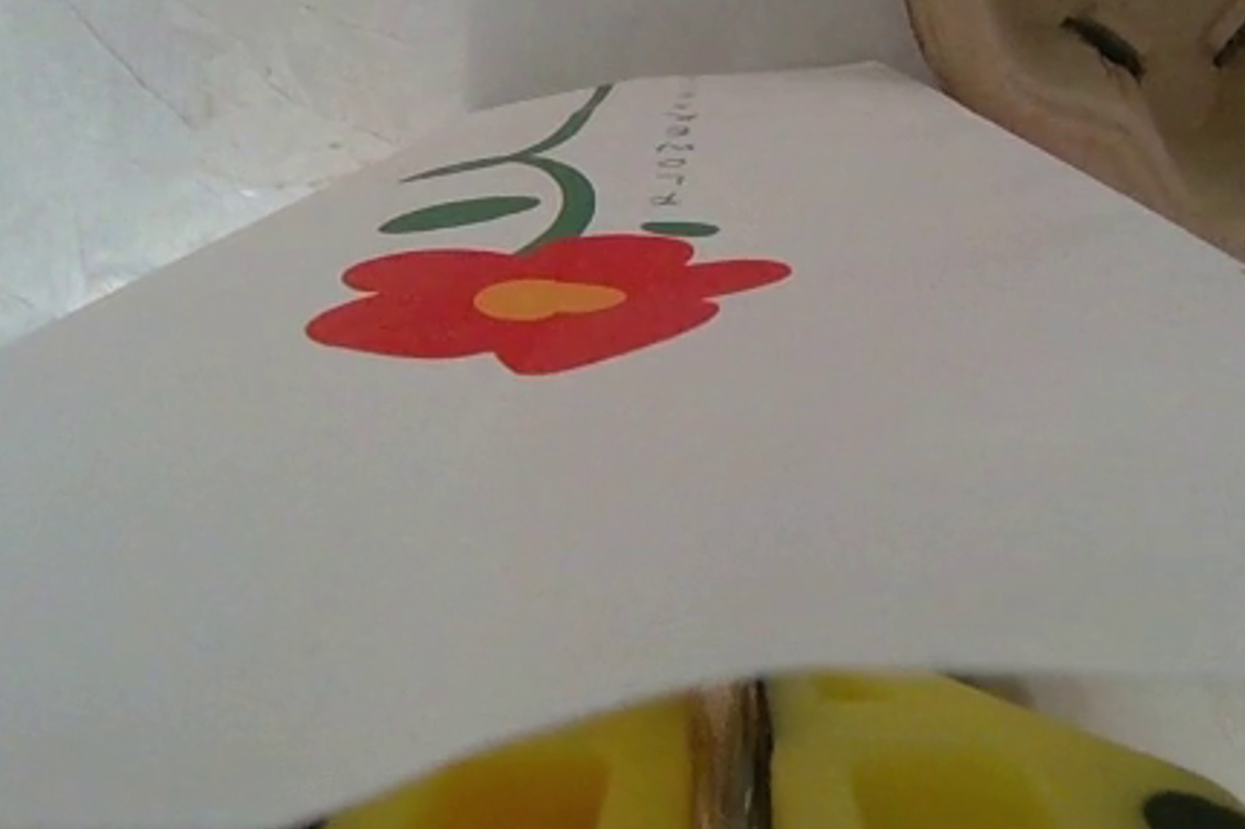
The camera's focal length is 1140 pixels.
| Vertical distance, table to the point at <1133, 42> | 43 millimeters |
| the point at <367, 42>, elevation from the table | 0 millimeters |
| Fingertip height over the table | 216 millimeters |
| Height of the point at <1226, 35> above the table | 46 millimeters |
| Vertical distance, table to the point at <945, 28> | 80 millimeters |
